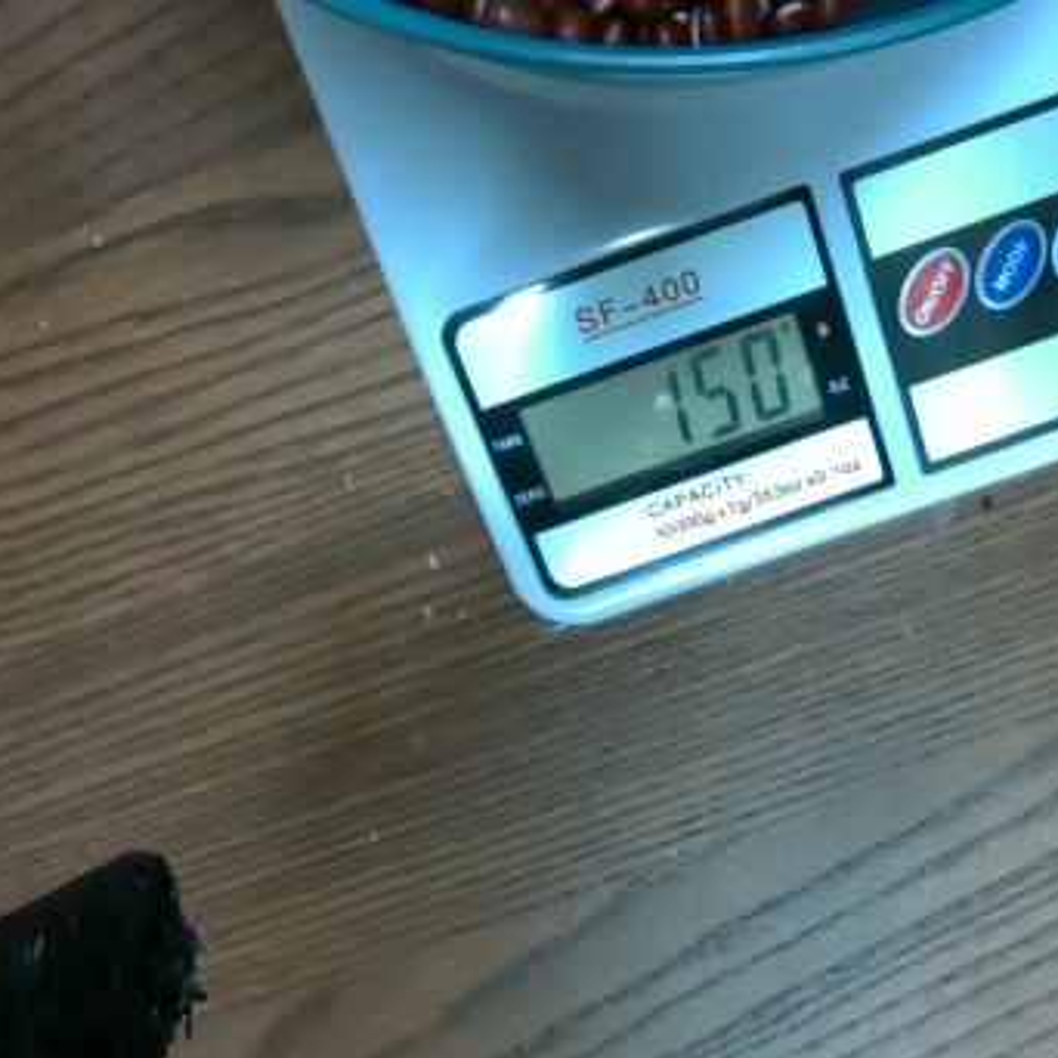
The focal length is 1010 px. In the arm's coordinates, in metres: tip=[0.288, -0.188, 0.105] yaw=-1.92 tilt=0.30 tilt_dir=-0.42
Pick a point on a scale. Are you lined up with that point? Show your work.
Scale: at (1050, 261)
Where the gripper would land: (666, 635)
Offset right in the picture ≈ 0.067 m
Offset up in the picture ≈ 0.072 m
Picture right, in the arm's axes = (cos(yaw), sin(yaw)) = (cos(-1.92), sin(-1.92)) = (-0.342, -0.940)
Picture up, in the arm's axes = (-sin(yaw), cos(yaw)) = (0.940, -0.342)
Move = offset right * picture right + offset up * picture up = 0.067 * (-0.342, -0.940) + 0.072 * (0.940, -0.342) = (0.045, -0.088) m
Goal = tip + move = (0.288, -0.188) + (0.045, -0.088) = (0.333, -0.276) m
Length of the move = sqrt(0.045^2 + (-0.088)^2) = 0.099 m
Lined up (within 0.02 m)? 0.099 >= 0.02, so no
